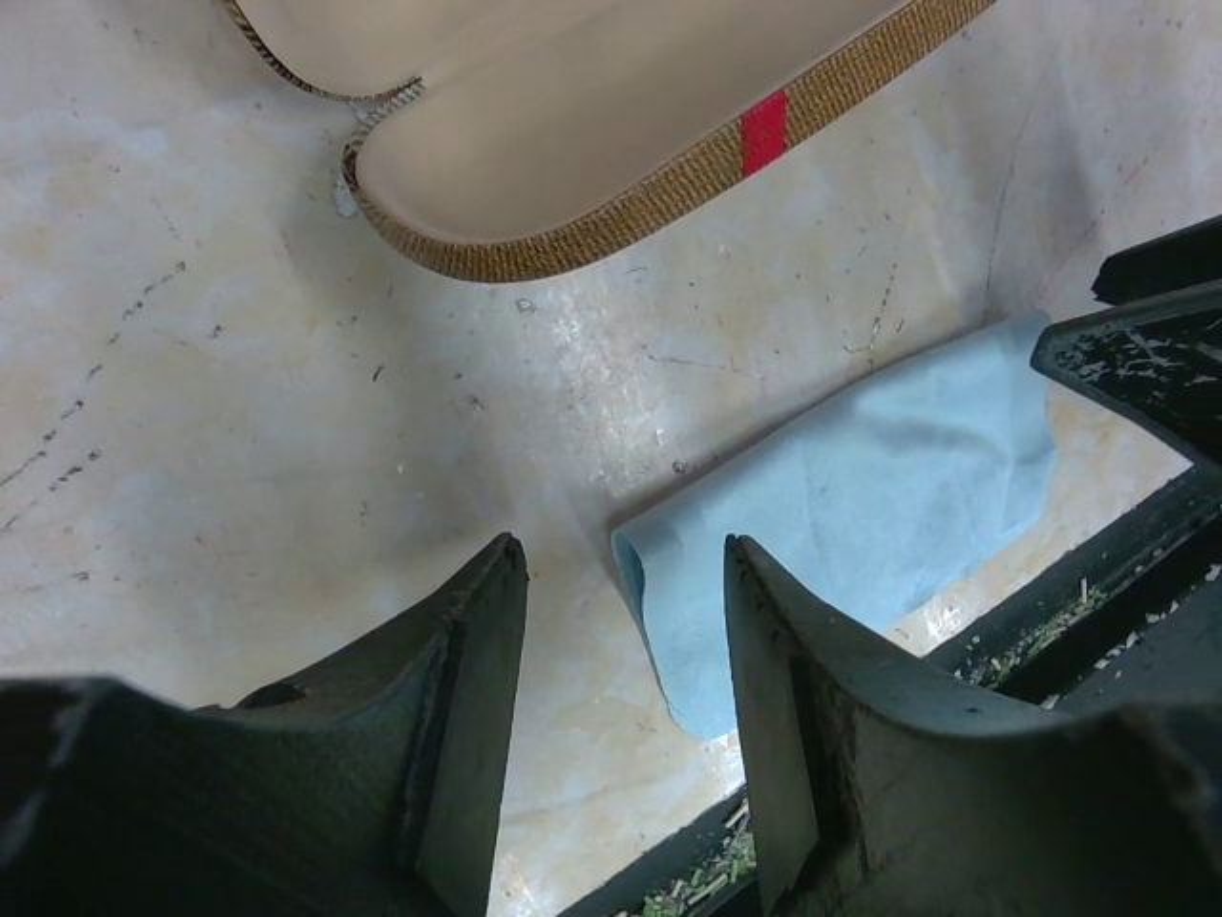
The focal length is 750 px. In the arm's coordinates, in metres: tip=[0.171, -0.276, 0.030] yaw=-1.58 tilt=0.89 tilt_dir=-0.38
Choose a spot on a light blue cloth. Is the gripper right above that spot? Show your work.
Light blue cloth: pixel (905, 478)
Going straight down, the gripper lands at: (591, 541)
Error right in the picture ≈ 0.089 m
Error up in the picture ≈ 0.011 m
Picture right, in the arm's axes = (cos(yaw), sin(yaw)) = (cos(-1.58), sin(-1.58)) = (-0.009, -1.000)
Picture up, in the arm's axes = (-sin(yaw), cos(yaw)) = (1.000, -0.009)
Move = error right × picture right + error up × picture up = 0.089 × (-0.009, -1.000) + 0.011 × (1.000, -0.009) = (0.010, -0.089) m
Target = tip + move = (0.171, -0.276) + (0.010, -0.089) = (0.181, -0.365) m
Distance to move = √(0.010² + (-0.089)²) = 0.090 m
Lined up (within 0.02 m)? 0.090 ≥ 0.02, so no
